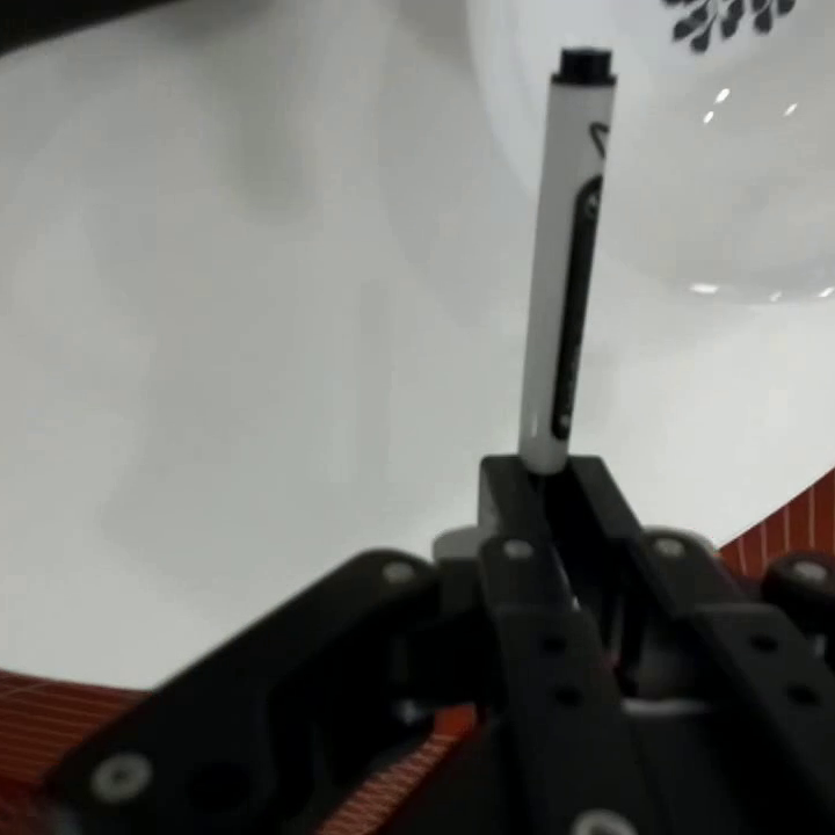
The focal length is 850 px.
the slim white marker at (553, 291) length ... 7.5 cm
